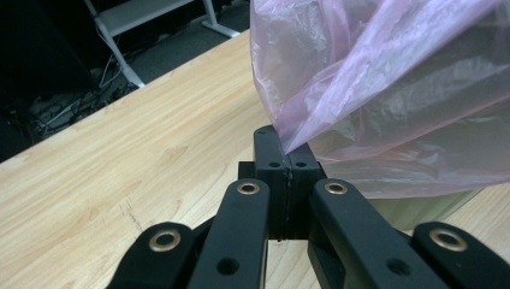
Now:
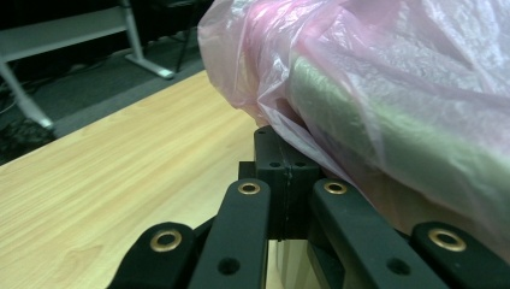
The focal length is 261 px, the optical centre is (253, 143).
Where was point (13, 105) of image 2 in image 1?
[119, 72]
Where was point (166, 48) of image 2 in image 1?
[238, 11]
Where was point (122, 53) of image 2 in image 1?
[199, 20]
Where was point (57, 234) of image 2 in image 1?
[158, 139]
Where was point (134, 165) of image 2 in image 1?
[208, 96]
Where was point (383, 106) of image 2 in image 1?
out of view
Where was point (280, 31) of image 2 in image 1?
out of view
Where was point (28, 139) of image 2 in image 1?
hidden
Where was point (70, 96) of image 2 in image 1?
[159, 63]
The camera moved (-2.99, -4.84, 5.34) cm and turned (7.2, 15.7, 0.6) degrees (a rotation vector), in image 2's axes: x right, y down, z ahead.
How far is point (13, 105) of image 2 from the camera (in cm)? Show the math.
In image 1: (119, 72)
Lens distortion: small
With the camera's turn undone = (119, 72) rotated by (-7.2, -15.7, -0.6) degrees = (16, 97)
Shift in y = 97 - 105 = -8 px, too small to triangulate
Depth ≈ 144.4 cm
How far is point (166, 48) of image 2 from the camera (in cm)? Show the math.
In image 1: (238, 11)
Lens distortion: small
With the camera's turn undone = (238, 11) rotated by (-7.2, -15.7, -0.6) degrees = (165, 45)
Shift in y = 45 - 48 = -3 px, too small to triangulate
Depth ≈ 208.4 cm
